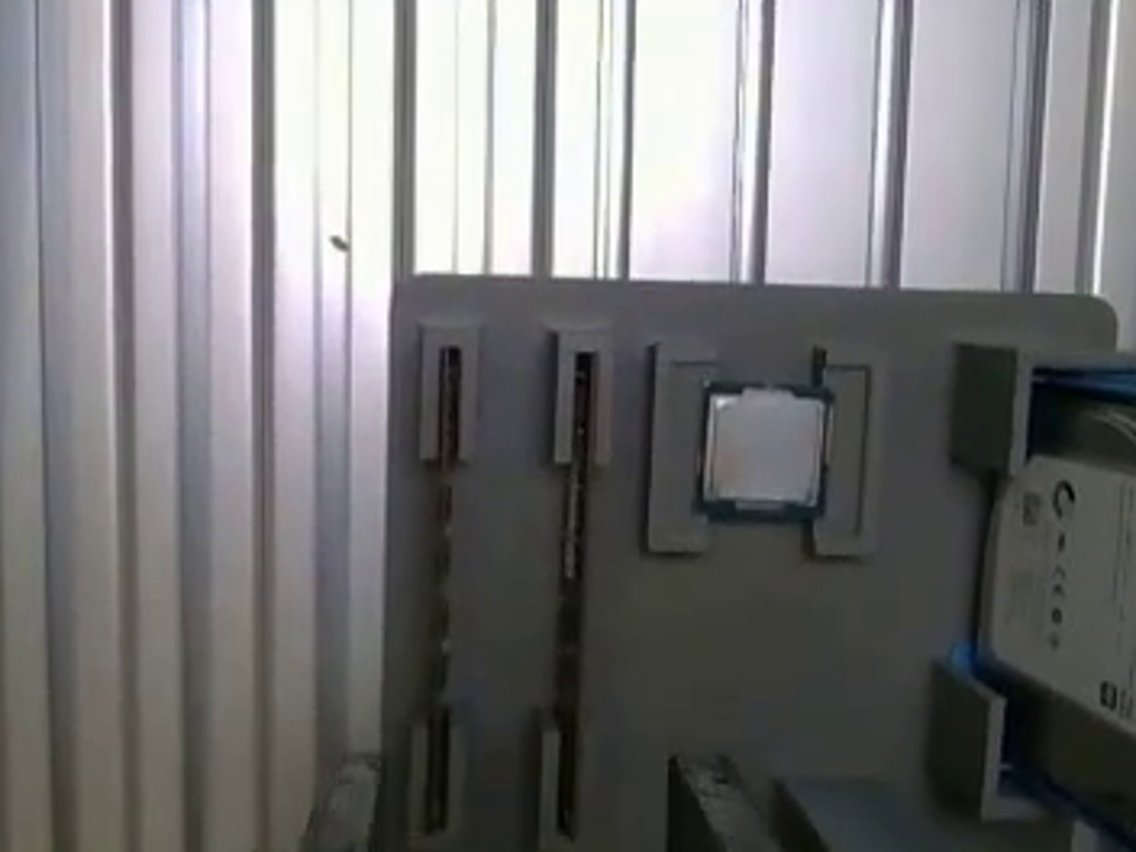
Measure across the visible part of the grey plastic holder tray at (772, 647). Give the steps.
True size ≈ 16.9 cm
Edge pixels: (388, 579), (972, 597)
Size in the image = √((972 − 388)² + (597 − 579)²) = 584 px
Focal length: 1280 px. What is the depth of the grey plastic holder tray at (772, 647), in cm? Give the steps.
Depth = focal length × true size ÷ size in the image = 1280 × 16.9 ÷ 584 = 37.0 cm
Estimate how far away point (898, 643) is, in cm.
37.0
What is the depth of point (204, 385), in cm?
36.9
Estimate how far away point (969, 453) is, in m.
0.352
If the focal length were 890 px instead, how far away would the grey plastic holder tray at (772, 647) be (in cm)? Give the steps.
Depth = focal length × true size ÷ size in the image = 890 × 16.9 ÷ 584 = 25.8 cm
